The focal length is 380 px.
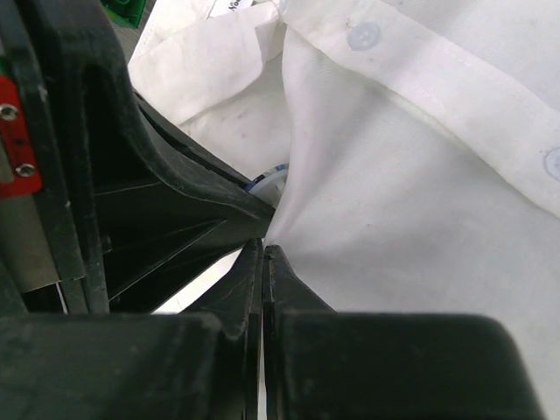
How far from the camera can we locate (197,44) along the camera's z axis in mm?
181

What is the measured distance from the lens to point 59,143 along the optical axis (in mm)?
67

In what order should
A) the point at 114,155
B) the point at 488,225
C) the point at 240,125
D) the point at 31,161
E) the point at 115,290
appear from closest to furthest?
the point at 31,161
the point at 114,155
the point at 115,290
the point at 488,225
the point at 240,125

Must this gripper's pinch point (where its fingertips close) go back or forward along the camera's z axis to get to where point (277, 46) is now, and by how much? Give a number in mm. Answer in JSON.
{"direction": "forward", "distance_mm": 25}

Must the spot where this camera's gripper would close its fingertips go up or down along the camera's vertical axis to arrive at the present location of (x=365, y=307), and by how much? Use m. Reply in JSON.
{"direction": "down", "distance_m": 0.021}

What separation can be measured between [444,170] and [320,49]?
0.070 metres

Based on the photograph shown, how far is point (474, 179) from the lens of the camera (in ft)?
0.447

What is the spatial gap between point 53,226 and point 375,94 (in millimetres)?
124

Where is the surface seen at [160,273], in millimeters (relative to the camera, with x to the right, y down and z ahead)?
(-43, 23, 135)

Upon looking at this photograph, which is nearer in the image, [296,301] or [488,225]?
[296,301]

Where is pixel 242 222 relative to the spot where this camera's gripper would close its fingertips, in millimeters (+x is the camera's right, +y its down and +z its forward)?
(-8, -12, -4)

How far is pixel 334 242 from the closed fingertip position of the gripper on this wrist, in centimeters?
2.9

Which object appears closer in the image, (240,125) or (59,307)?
(59,307)

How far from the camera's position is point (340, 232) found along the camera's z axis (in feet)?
0.492

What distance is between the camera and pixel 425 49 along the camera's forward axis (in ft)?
0.470

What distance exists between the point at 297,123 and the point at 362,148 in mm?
29

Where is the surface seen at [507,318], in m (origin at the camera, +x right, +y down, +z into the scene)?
(0.077, 0.037, 0.129)

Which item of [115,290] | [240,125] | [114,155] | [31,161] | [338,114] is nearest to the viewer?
[31,161]

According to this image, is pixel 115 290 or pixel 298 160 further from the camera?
pixel 298 160

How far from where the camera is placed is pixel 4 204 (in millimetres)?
65

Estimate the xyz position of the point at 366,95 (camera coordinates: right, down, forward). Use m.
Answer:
(0.035, -0.046, 0.153)

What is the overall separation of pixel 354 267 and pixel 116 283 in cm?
8.7

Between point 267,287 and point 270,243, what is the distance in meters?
0.057

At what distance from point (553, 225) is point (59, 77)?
144 millimetres

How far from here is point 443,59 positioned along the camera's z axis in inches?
5.58

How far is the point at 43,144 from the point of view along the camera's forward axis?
0.203 ft

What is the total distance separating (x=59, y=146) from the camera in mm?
67
